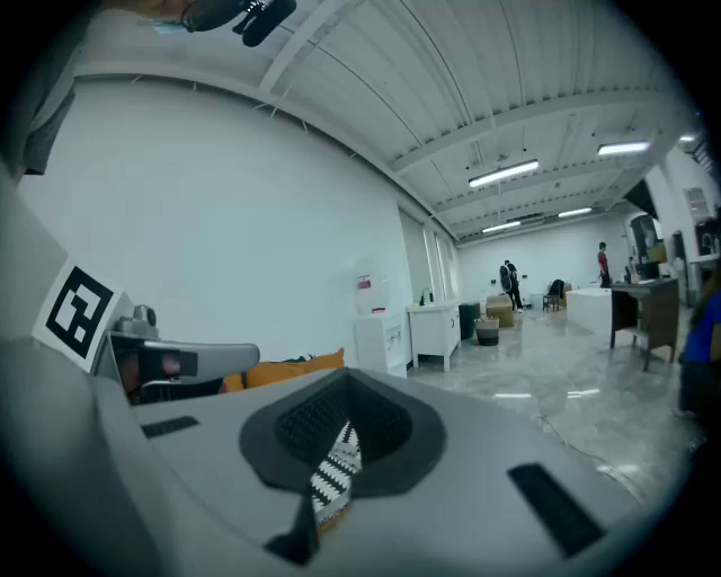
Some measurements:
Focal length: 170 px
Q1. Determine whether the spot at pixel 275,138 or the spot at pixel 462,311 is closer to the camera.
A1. The spot at pixel 275,138

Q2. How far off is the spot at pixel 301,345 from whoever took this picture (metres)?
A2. About 1.04 meters

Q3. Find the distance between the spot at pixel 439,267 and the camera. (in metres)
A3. About 3.30 meters

